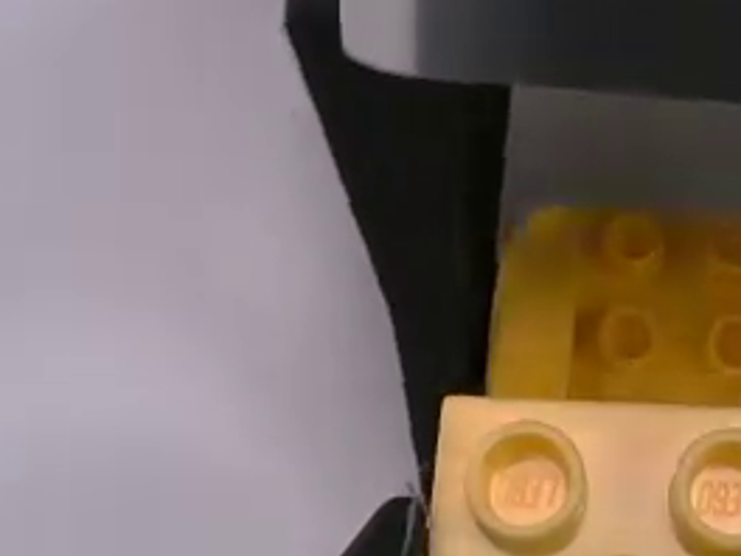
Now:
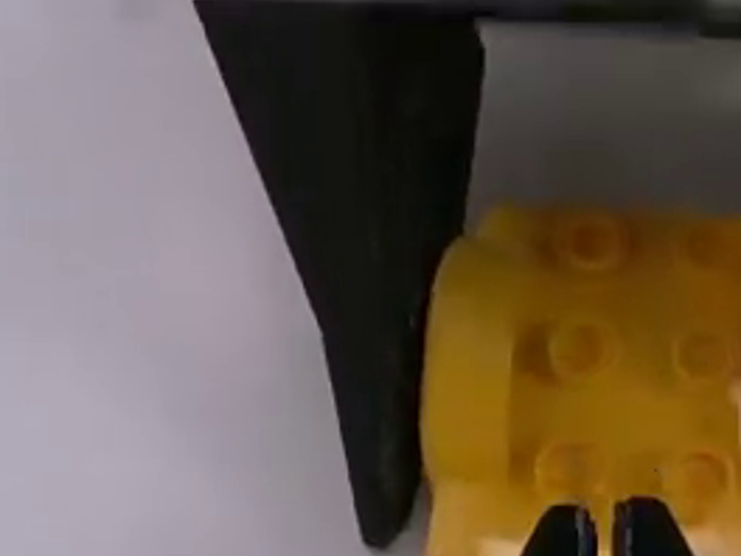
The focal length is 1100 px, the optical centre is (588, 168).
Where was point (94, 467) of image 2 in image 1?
[86, 382]
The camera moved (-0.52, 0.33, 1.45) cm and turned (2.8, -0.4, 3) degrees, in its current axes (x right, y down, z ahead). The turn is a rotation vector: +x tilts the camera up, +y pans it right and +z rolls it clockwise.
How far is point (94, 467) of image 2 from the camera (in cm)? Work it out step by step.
Same point in image 1: (86, 382)
Lens distortion: small
With the camera's turn undone = (86, 382) rotated by (-2.8, 0.4, -3) degrees = (103, 464)
Shift in x = 103 - 94 = 9 px, too small to triangulate
Depth by eye ≈ 16.3 cm
